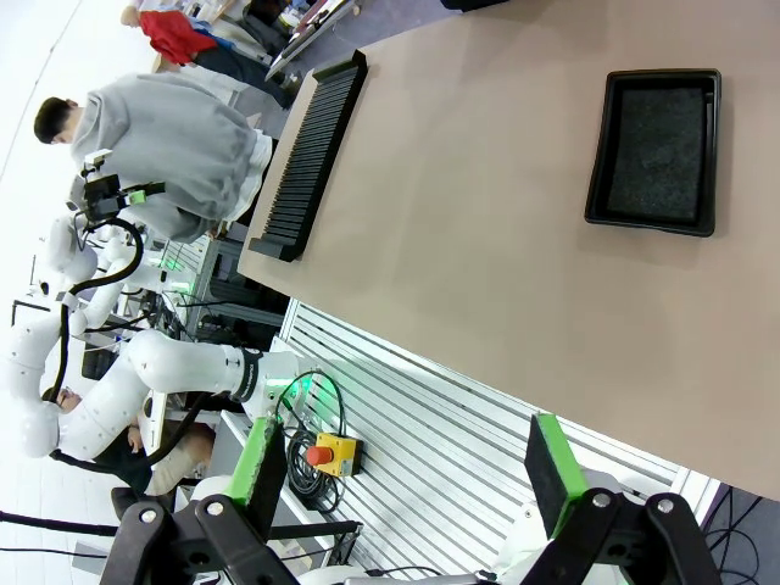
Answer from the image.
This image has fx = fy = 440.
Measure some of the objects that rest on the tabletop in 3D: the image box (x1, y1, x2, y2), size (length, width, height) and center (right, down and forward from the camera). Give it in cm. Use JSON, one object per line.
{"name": "black plastic tray", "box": [585, 69, 722, 236], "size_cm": [18.9, 13.4, 3.2], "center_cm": [28.0, -15.1, 37.8]}

